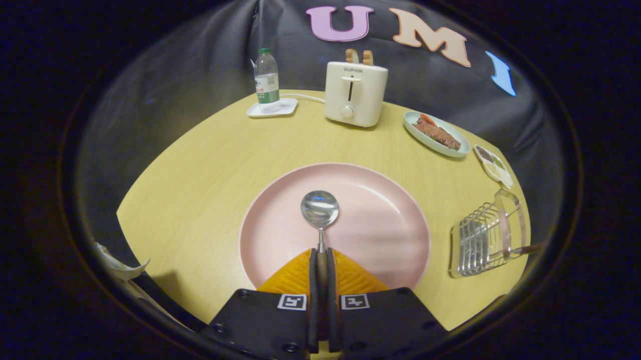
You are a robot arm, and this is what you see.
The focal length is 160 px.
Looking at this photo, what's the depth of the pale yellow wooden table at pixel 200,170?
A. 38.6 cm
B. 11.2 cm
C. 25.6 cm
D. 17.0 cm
C
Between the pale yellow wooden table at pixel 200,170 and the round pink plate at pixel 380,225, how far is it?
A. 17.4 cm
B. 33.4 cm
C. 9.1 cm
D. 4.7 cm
B
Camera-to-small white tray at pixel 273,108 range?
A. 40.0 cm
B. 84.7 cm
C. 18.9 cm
A
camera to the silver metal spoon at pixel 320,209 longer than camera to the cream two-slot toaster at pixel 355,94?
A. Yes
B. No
B
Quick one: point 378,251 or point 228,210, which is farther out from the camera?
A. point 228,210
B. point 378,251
A
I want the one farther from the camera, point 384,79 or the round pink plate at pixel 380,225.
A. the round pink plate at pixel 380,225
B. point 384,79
B
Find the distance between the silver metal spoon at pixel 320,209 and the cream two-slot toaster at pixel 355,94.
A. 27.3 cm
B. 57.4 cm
A
